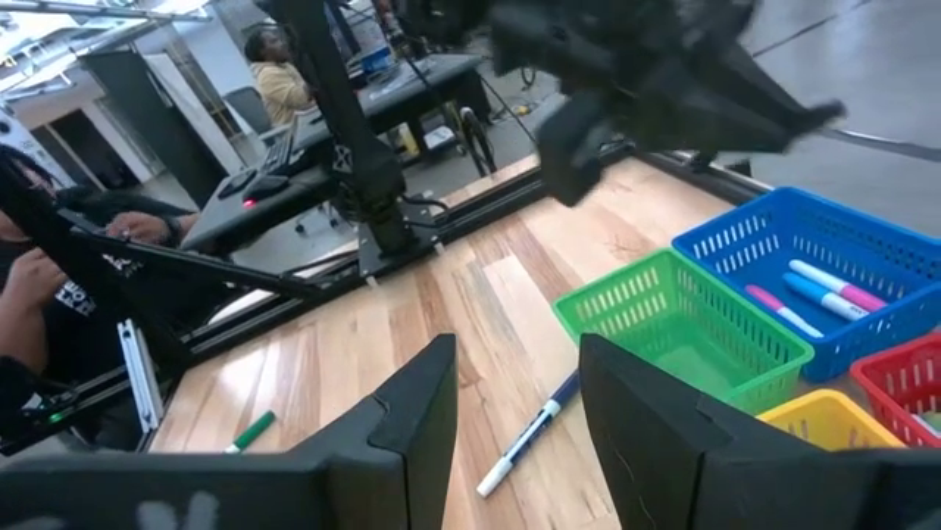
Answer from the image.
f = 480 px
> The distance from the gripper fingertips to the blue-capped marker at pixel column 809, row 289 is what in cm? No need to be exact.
That's about 36cm.
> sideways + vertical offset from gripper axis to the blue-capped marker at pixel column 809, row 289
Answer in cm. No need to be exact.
The gripper should go 25cm right and 9cm down.
